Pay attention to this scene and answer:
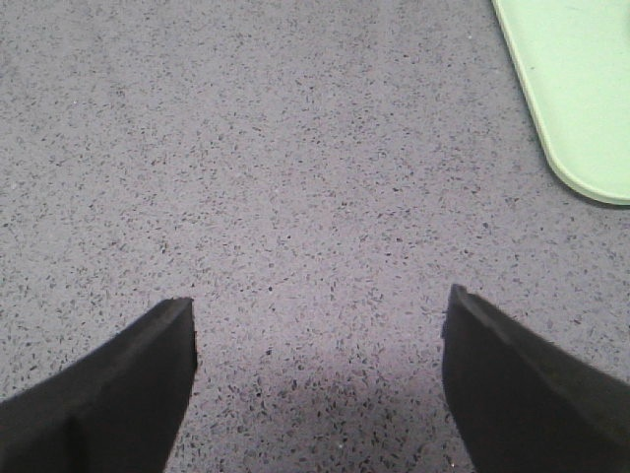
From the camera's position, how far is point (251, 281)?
253 mm

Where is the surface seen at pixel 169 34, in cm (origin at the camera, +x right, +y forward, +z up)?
(-11.1, 37.0, 13.7)

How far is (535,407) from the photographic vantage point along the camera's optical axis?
0.077m

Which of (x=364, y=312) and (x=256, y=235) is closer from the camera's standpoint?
(x=364, y=312)

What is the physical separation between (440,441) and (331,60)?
0.252 m

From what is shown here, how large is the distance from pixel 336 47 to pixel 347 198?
0.441 feet

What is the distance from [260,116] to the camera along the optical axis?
319mm

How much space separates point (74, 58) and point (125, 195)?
142 millimetres

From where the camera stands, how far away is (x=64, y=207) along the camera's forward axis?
285mm

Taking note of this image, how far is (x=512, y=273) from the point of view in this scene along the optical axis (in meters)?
0.249

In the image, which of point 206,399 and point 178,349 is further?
point 206,399

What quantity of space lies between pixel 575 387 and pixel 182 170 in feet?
0.853

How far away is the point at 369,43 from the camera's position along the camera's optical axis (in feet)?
1.161

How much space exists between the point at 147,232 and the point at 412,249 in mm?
148

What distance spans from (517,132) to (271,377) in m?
0.207

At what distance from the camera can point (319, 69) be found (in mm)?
341

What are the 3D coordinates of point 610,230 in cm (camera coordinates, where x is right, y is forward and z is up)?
(15.8, 26.0, -0.8)

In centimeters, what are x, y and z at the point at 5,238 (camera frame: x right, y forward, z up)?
(-17.6, 27.5, -1.4)

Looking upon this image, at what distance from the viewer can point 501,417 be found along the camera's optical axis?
87 millimetres

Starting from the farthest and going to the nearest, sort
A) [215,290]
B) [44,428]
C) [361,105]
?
[361,105], [215,290], [44,428]

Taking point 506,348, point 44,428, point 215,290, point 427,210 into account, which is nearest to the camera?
point 44,428

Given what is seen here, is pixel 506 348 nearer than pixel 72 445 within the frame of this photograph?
No

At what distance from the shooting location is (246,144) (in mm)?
306
